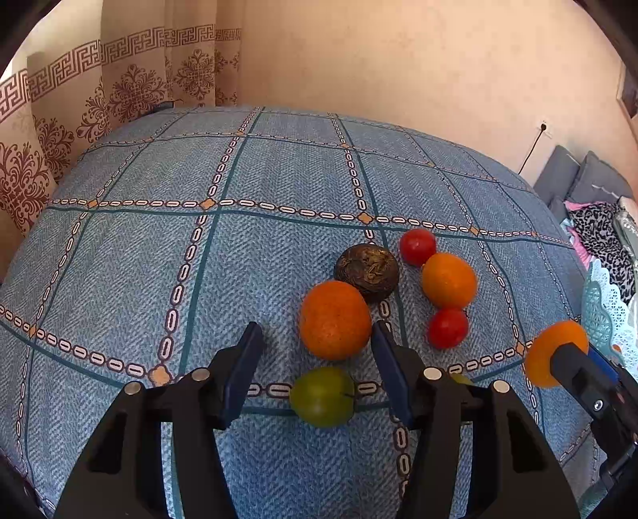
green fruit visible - YES
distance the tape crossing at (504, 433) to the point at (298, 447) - tape crossing not found
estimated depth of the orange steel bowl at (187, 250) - not in view
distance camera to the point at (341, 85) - 785mm
